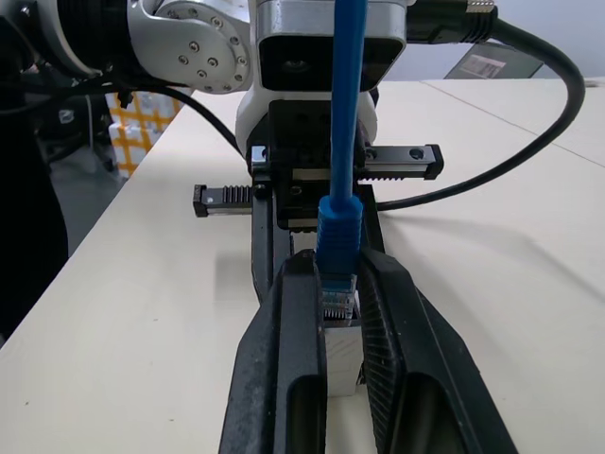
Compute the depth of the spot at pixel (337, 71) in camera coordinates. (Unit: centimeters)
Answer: 6.4 centimeters
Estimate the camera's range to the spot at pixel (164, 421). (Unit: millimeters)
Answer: 134 millimeters
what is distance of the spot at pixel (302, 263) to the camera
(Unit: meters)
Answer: 0.084 meters
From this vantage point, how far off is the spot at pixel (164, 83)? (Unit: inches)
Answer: 8.7 inches
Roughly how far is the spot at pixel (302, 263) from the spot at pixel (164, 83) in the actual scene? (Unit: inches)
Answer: 7.3 inches
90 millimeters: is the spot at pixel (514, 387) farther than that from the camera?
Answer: yep
